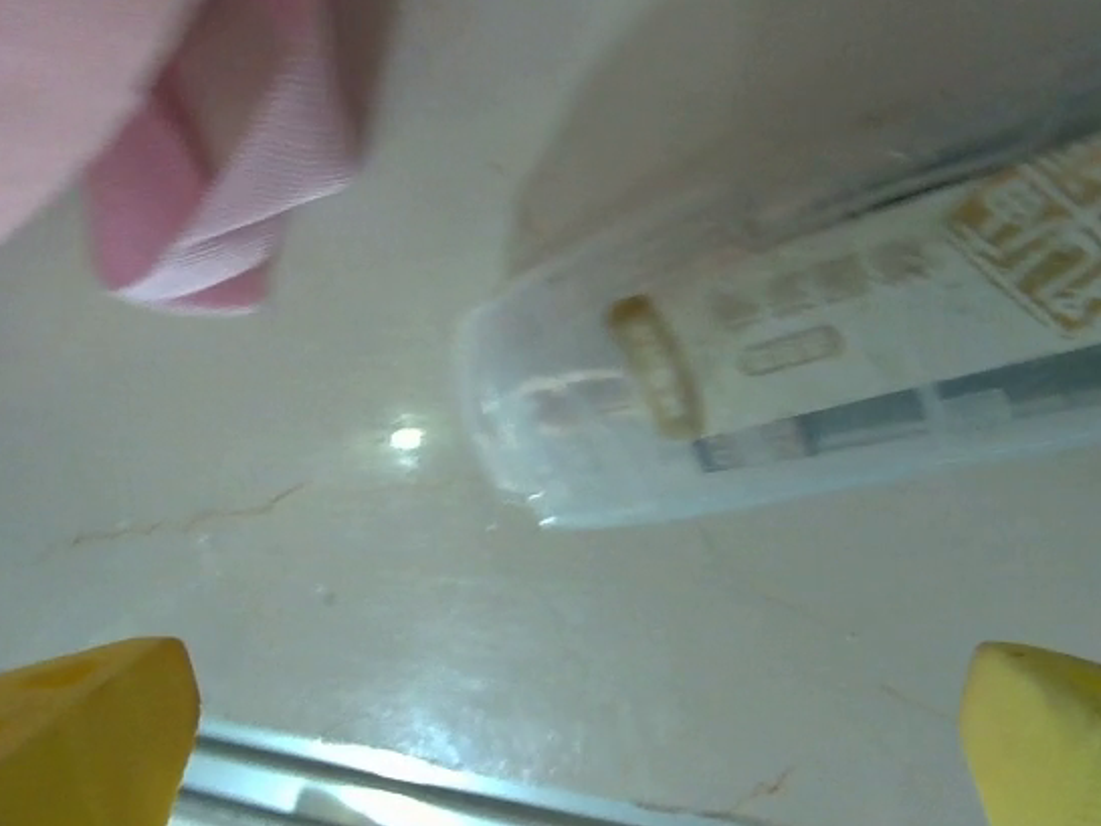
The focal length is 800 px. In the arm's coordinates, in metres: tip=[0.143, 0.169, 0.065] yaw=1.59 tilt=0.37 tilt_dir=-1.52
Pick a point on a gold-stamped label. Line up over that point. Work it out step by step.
Gold-stamped label: at (1081, 231)
Where the gripper would land: (668, 502)
Error right in the picture ≈ 0.044 m
Error up in the picture ≈ 0.051 m
Picture right, in the arm's axes = (cos(yaw), sin(yaw)) = (cos(1.59), sin(1.59)) = (-0.019, 1.000)
Picture up, in the arm's axes = (-sin(yaw), cos(yaw)) = (-1.000, -0.019)
Move = error right × picture right + error up × picture up = 0.044 × (-0.019, 1.000) + 0.051 × (-1.000, -0.019) = (-0.052, 0.043) m
New position = tip + move = (0.143, 0.169) + (-0.052, 0.043) = (0.091, 0.212) m
Length of the move = √((-0.052)² + 0.043²) = 0.067 m
Lined up to begin with (within 0.02 m)? 0.067 ≥ 0.02, so no
